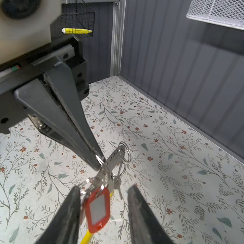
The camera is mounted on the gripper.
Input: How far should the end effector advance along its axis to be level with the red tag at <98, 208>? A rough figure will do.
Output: Roughly 1 cm.
